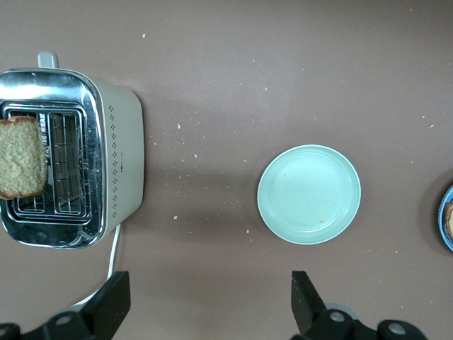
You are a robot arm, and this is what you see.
**Question:** Answer left or right: which side of the bread slice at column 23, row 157 is the hand on in the photo?
**Answer:** right

**Question:** Does the crumb-dotted blue plate at column 308, row 188 need to be pushed right or left to be horizontally centred in the photo?
**Answer:** left

**Question:** would sliding the toaster to the right take it further from the gripper? Return a boolean.
**Answer:** false

**Question:** Compared with the crumb-dotted blue plate at column 308, row 188, is the bread slice closer to the camera or farther from it?
**Answer:** closer

